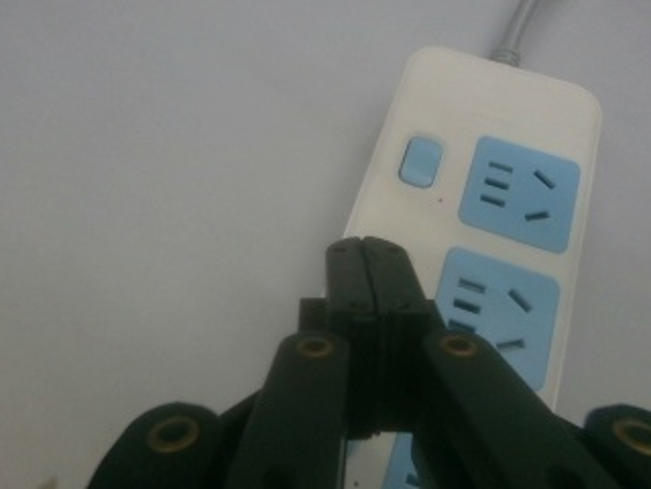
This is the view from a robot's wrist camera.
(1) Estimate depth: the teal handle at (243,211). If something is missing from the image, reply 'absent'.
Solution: absent
(2) Any blue switch in view? (yes/no)
Solution: Yes
(3) Is it the case that pixel (287,414) is closer to the camera than pixel (255,214)? (yes/no)
Solution: Yes
(4) Based on this photo, what's the distance between pixel (5,294) and the white power strip at (462,204)? If something is missing from the image, reply 'absent'.
Solution: 161 mm
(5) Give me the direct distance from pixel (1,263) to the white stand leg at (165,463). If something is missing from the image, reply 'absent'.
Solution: absent
